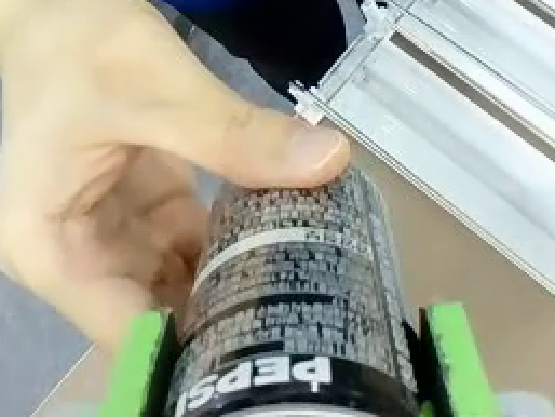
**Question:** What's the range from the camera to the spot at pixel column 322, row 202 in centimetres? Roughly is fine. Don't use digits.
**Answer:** seventeen centimetres

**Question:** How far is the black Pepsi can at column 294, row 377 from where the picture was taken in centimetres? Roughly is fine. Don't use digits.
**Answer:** eleven centimetres

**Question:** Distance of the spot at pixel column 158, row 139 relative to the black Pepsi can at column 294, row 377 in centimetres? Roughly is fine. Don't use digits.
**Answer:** ten centimetres

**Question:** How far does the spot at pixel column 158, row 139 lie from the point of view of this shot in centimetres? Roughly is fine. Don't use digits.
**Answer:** twenty centimetres

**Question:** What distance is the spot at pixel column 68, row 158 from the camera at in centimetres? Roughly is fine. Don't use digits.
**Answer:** twenty-one centimetres

